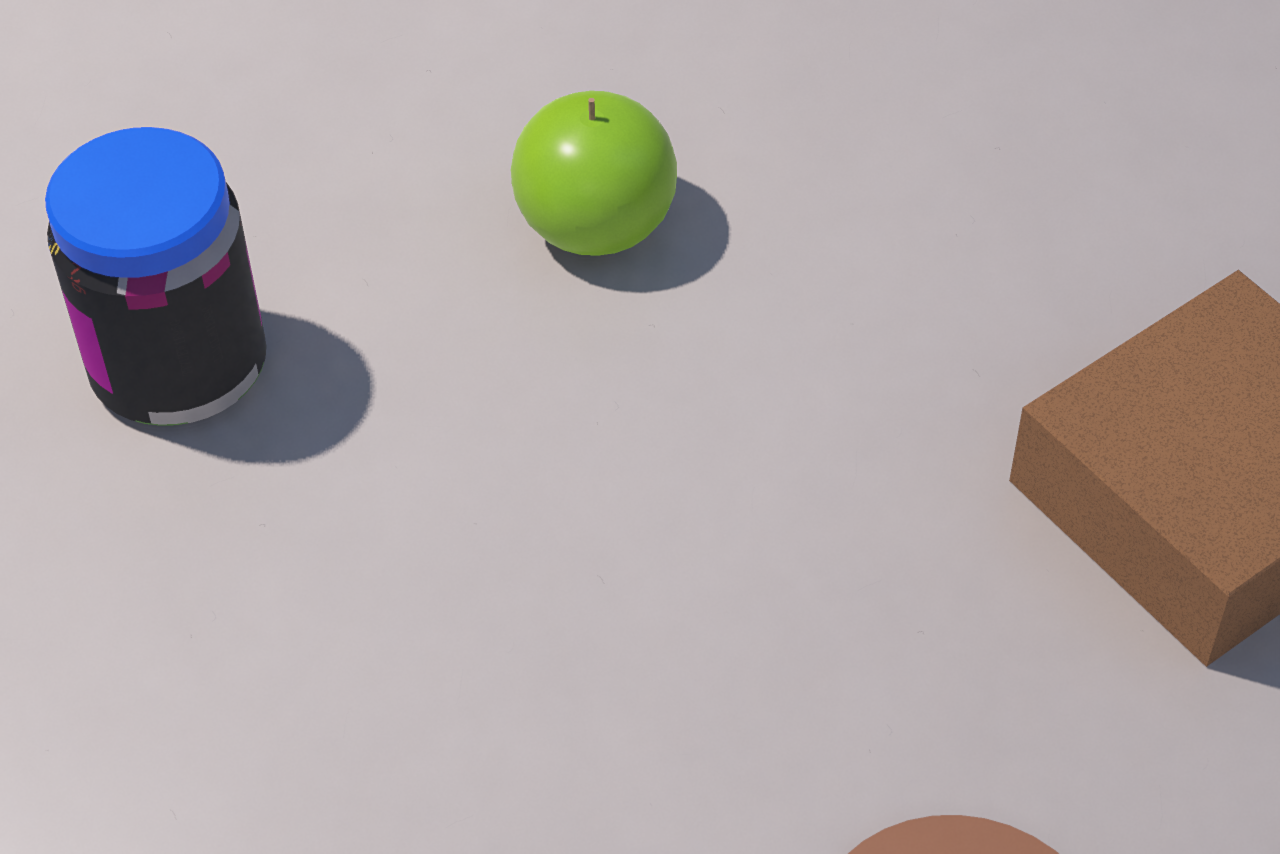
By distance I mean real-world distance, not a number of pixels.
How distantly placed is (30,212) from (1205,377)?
0.49m

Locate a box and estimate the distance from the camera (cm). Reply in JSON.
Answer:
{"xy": [1173, 465], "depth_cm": 88.6}

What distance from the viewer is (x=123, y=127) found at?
41.89 inches

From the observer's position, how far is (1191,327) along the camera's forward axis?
0.93 m

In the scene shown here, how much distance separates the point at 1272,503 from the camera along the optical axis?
2.872ft

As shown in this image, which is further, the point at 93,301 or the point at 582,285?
the point at 582,285

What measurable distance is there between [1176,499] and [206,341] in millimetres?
364

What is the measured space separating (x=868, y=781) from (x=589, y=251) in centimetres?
25.7

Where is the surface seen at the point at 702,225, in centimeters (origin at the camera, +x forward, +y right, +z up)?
(102.5, 2.6, 8.4)

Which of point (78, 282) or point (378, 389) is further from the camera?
point (378, 389)

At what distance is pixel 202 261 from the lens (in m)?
0.90

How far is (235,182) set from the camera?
1.04 metres

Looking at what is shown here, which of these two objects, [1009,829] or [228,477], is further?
[228,477]

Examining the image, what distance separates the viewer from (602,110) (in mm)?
979

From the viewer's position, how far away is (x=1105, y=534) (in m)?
0.90

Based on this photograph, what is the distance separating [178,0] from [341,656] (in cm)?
36.7

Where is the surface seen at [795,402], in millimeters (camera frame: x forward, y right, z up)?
(966, 61, 10)

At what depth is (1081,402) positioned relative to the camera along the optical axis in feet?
2.97
